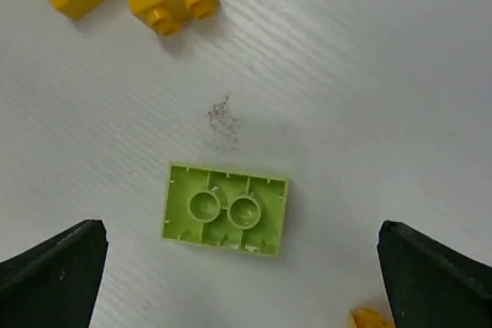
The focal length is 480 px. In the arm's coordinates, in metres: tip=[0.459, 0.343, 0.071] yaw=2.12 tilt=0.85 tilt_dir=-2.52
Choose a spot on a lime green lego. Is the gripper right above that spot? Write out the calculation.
Lime green lego: at (223, 209)
Going straight down, the gripper lands at: (248, 216)
Error right in the image: about -0.010 m
Error up in the image: about 0.004 m
Image right, in the arm's axes = (cos(yaw), sin(yaw)) = (cos(2.12), sin(2.12)) = (-0.522, 0.853)
Image up, in the arm's axes = (-sin(yaw), cos(yaw)) = (-0.853, -0.522)
Move = error right * image right + error up * image up = -0.010 * (-0.522, 0.853) + 0.004 * (-0.853, -0.522) = (0.002, -0.011) m
New position = tip + move = (0.459, 0.343) + (0.002, -0.011) = (0.461, 0.332) m
Distance to move = sqrt(0.002^2 + (-0.011)^2) = 0.011 m
Lined up (within 0.02 m)? 0.011 < 0.02, so yes
